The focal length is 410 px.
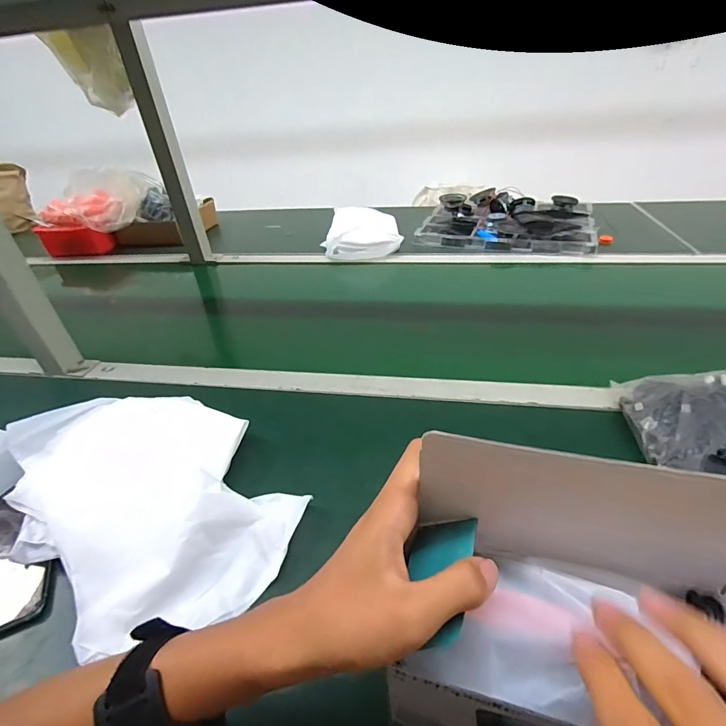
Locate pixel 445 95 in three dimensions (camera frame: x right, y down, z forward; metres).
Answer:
(0.410, -1.322, 2.030)

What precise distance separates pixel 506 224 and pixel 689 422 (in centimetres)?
67.8

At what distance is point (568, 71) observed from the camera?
84.25 inches

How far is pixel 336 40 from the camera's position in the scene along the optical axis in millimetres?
1567

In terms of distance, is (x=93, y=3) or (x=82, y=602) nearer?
(x=82, y=602)

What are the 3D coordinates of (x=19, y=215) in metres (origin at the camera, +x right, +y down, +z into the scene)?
(-1.101, -0.472, 1.316)

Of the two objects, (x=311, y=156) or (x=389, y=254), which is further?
(x=311, y=156)

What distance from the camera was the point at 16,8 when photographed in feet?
1.976

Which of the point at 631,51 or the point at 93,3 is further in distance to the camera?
the point at 631,51

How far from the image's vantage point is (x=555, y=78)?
214.4 centimetres

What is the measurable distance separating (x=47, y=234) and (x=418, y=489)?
1.219 meters

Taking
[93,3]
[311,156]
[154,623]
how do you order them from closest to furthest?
[154,623]
[93,3]
[311,156]

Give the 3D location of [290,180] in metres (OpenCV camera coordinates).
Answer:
(-0.324, -0.814, 1.827)

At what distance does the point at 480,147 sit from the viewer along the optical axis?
2.291 metres

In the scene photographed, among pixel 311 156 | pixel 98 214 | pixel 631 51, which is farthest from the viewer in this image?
pixel 631 51

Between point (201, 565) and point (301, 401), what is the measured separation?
237mm

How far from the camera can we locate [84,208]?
1.031m

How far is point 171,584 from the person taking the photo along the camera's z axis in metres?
0.341

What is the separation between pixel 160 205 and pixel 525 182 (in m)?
2.125

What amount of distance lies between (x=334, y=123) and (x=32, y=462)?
1790 millimetres

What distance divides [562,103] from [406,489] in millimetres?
2693

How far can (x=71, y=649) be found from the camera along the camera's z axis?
1.053ft

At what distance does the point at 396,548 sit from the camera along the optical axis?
218mm
